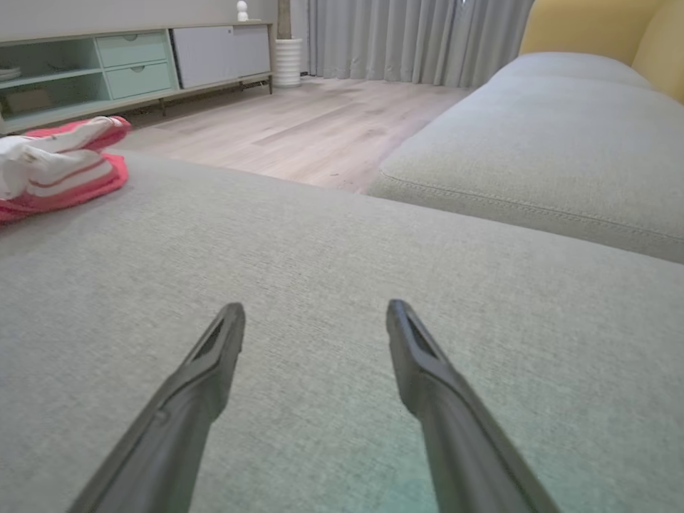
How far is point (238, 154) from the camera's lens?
1632mm

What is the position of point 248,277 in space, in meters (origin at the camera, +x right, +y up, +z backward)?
(-0.056, -0.013, -0.205)

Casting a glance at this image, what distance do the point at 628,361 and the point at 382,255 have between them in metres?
0.135

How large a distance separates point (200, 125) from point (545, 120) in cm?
192.8

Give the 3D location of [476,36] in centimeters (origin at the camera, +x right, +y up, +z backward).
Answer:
(109.3, 179.9, -307.7)

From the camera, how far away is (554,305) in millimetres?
199

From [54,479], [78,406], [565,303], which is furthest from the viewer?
[565,303]

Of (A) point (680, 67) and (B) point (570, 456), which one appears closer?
(B) point (570, 456)

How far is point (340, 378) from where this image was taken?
0.148 metres

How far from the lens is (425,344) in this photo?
0.088 meters

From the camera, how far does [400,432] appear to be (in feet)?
0.423

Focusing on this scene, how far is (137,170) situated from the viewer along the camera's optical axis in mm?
373

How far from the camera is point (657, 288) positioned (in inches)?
8.93

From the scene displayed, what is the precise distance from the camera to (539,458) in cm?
12.4

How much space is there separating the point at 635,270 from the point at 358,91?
3.075 meters

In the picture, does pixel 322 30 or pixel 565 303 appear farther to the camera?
pixel 322 30

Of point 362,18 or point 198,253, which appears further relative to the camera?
point 362,18

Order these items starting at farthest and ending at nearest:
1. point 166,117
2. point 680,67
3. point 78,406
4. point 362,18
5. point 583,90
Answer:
point 362,18 → point 166,117 → point 680,67 → point 583,90 → point 78,406

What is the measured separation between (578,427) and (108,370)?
198mm

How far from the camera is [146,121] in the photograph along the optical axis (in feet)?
6.950

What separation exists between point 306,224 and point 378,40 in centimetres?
369.7

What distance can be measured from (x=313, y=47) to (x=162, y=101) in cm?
197.0

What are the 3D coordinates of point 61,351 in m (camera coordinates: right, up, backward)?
(-0.137, -0.046, -0.154)
